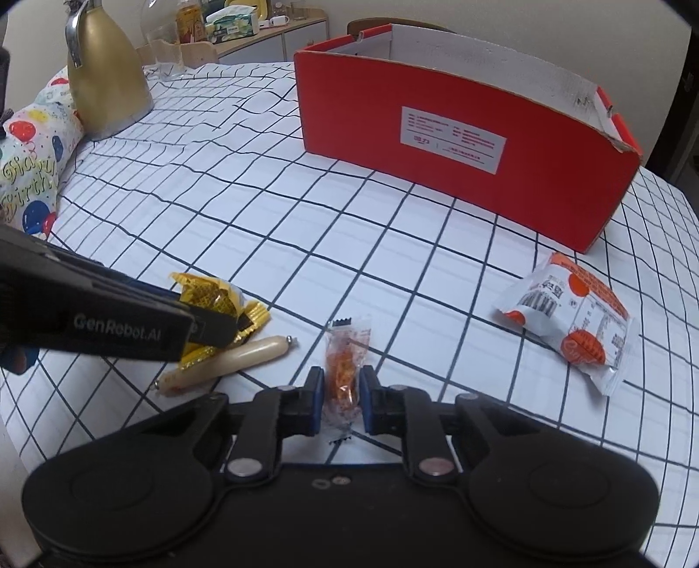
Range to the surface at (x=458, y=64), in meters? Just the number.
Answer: 0.313
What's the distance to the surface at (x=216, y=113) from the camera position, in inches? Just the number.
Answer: 14.8
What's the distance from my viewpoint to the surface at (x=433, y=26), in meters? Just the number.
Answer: 0.725
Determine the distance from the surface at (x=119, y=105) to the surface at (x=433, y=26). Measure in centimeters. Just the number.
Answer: 91.4
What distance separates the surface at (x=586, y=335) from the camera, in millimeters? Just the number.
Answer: 150
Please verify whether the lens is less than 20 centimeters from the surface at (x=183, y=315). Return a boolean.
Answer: True
